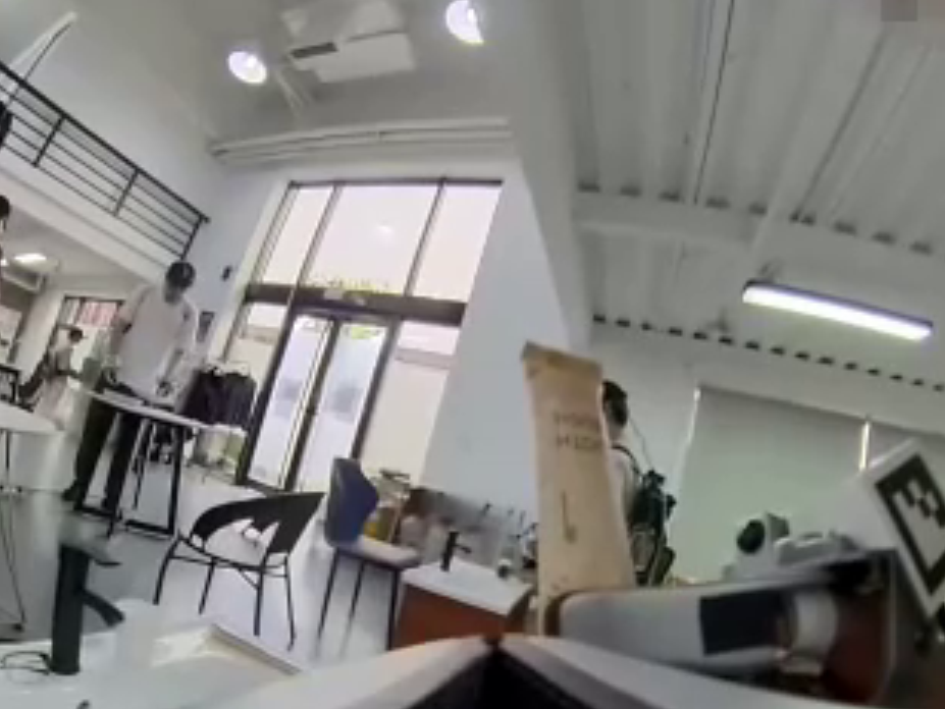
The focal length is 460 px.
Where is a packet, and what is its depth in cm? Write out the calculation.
Position in the image: (576, 487)
Opposite edges: (537, 487), (620, 484)
Span in the image = √((620 − 537)² + (487 − 484)²) = 83 px
Real span ≈ 3.6 cm
Distance = focal length × real span / span in the image = 460 × 3.6 / 83 = 20.0 cm
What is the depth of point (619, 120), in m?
1.853
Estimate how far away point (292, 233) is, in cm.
537.5
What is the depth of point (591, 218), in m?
2.383
